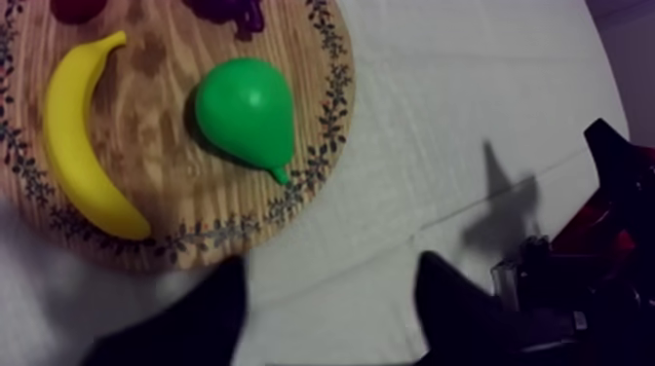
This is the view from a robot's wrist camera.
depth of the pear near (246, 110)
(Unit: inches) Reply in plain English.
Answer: Looking through the camera, the pear near (246, 110) is about 9.4 inches away.
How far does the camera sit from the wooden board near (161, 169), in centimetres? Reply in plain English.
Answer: Measured from the camera, the wooden board near (161, 169) is 26.3 centimetres away.
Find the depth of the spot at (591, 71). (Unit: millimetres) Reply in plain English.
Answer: Seen from the camera, the spot at (591, 71) lies at a depth of 679 millimetres.
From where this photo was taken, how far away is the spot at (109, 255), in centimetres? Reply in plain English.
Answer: The spot at (109, 255) sits 23.2 centimetres from the camera.
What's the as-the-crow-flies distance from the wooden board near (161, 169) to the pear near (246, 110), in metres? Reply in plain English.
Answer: Taking depth into account, the wooden board near (161, 169) and the pear near (246, 110) are 0.084 metres apart.
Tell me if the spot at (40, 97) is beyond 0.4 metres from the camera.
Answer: No.
